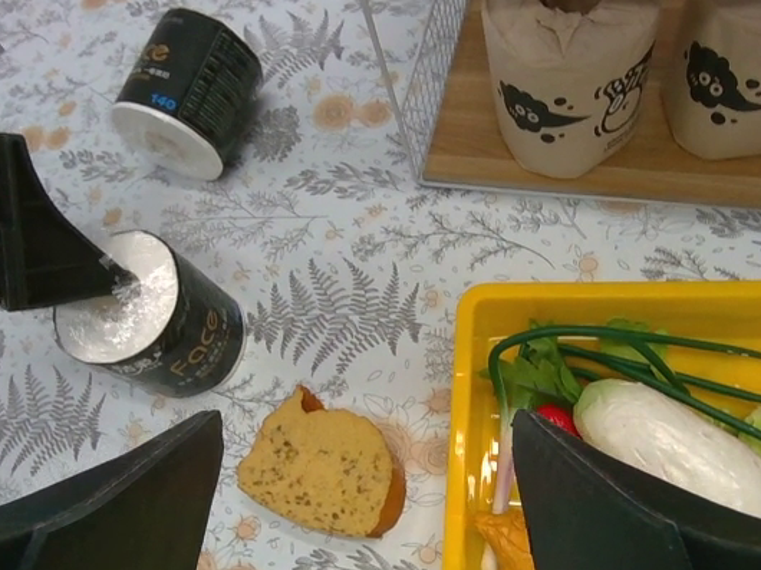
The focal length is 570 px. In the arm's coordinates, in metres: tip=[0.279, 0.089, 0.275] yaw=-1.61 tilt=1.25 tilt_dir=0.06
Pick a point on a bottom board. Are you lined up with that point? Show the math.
Bottom board: pixel (467, 157)
Spot straight below the gripper: (458, 500)
Offset right in the image ≈ 0.016 m
Offset up in the image ≈ 0.271 m
Image right, in the arm's axes = (cos(yaw), sin(yaw)) = (cos(-1.61), sin(-1.61)) = (-0.039, -0.999)
Image up, in the arm's axes = (-sin(yaw), cos(yaw)) = (0.999, -0.039)
Move = offset right × image right + offset up × image up = 0.016 × (-0.039, -0.999) + 0.271 × (0.999, -0.039) = (0.270, -0.027) m
Goal = tip + move = (0.279, 0.089) + (0.270, -0.027) = (0.549, 0.062) m
Distance to move = √(0.270² + (-0.027)²) = 0.271 m
Lined up (within 0.02 m)? 0.271 ≥ 0.02, so no
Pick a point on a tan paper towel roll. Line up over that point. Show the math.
Tan paper towel roll: pixel (569, 71)
Spot straight below the gripper: (458, 500)
Offset right in the image ≈ 0.085 m
Offset up in the image ≈ 0.237 m
Image right, in the arm's axes = (cos(yaw), sin(yaw)) = (cos(-1.61), sin(-1.61)) = (-0.039, -0.999)
Image up, in the arm's axes = (-sin(yaw), cos(yaw)) = (0.999, -0.039)
Move = offset right × image right + offset up × image up = 0.085 × (-0.039, -0.999) + 0.237 × (0.999, -0.039) = (0.233, -0.094) m
Goal = tip + move = (0.279, 0.089) + (0.233, -0.094) = (0.512, -0.005) m
Distance to move = √(0.233² + (-0.094)²) = 0.251 m
Lined up before moving (within 0.02 m)? 0.251 ≥ 0.02, so no
